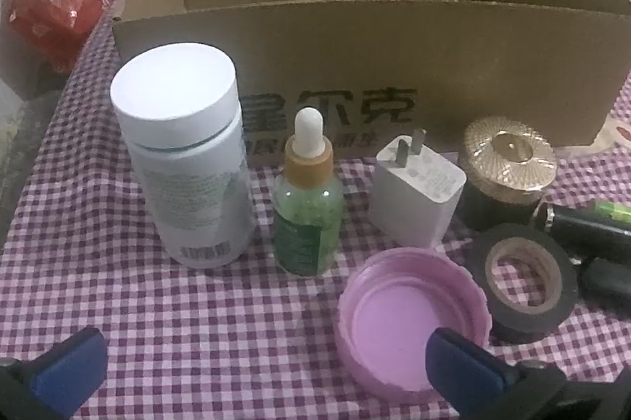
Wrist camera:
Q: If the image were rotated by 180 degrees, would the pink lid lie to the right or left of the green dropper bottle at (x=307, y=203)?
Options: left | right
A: left
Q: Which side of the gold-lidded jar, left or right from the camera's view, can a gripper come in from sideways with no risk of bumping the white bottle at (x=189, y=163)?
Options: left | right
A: right
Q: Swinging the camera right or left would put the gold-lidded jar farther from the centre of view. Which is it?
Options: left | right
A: left
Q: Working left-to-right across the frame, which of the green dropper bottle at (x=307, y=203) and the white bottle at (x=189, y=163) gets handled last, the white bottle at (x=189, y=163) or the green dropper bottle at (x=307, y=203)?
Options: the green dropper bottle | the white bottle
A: the green dropper bottle
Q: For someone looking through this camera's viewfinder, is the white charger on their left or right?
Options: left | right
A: right
